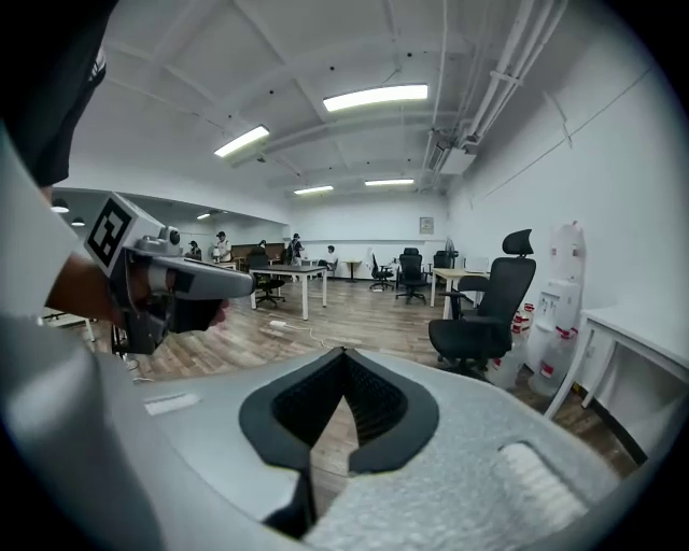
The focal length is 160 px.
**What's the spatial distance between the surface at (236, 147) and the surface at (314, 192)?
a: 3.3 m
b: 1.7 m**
a

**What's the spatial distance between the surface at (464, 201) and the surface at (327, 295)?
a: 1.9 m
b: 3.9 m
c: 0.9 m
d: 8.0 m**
b

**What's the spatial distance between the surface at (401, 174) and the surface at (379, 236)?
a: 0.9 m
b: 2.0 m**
b

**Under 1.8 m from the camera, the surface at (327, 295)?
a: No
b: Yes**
a

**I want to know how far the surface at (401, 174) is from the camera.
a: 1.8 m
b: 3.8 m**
b

